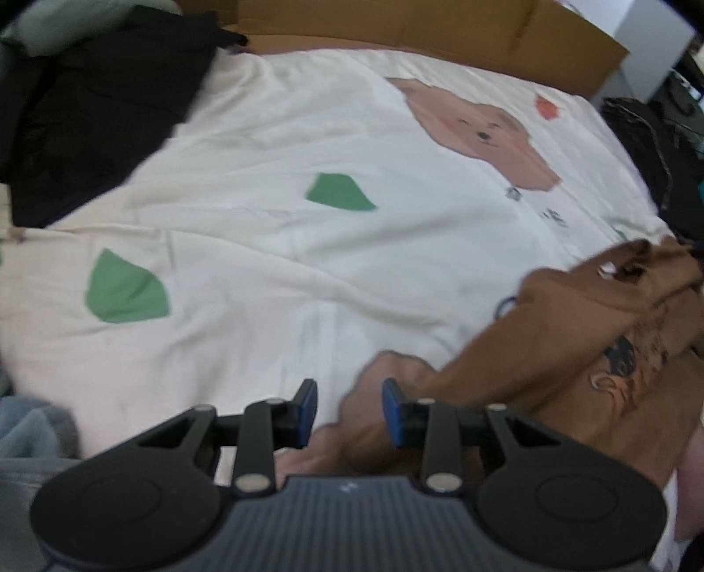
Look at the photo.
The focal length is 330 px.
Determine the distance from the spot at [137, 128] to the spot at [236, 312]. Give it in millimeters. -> 202 mm
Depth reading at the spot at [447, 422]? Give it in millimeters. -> 84 mm
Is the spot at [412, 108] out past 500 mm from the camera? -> no
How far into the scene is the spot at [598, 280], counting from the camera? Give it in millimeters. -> 202 mm
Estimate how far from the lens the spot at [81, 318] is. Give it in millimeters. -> 172 mm
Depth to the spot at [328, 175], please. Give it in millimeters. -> 261 mm
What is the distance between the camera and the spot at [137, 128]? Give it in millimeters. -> 212 mm
